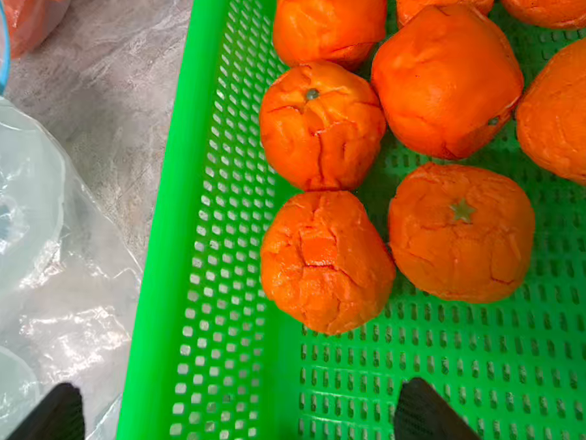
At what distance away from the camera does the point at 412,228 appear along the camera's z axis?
0.714ft

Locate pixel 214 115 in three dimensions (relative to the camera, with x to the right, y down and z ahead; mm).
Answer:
(-43, -53, 231)

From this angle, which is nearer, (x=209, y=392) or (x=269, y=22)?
(x=209, y=392)

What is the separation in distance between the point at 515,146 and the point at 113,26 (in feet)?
1.133

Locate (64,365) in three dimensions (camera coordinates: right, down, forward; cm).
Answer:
(-15.9, 9.2, 29.9)

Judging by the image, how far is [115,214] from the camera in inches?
12.78

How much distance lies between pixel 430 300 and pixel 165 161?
0.507ft

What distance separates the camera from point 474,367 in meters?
0.244

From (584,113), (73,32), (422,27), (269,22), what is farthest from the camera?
(73,32)

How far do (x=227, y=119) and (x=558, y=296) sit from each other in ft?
0.605

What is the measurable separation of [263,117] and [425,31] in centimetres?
9.2

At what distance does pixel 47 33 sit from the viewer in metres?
0.390

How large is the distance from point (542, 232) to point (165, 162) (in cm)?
19.3

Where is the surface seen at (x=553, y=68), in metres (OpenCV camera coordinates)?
(0.116, -0.066, 0.213)

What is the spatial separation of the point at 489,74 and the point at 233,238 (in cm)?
14.5

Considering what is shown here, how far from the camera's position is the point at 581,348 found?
0.233 m

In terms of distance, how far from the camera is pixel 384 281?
8.97 inches

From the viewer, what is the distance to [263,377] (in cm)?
25.2

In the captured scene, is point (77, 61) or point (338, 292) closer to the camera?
point (338, 292)

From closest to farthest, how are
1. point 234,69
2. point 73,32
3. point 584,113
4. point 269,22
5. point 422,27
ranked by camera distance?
point 584,113, point 422,27, point 234,69, point 269,22, point 73,32

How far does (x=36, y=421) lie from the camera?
0.079m

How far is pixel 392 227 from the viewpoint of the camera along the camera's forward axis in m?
0.228

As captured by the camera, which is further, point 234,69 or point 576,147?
point 234,69
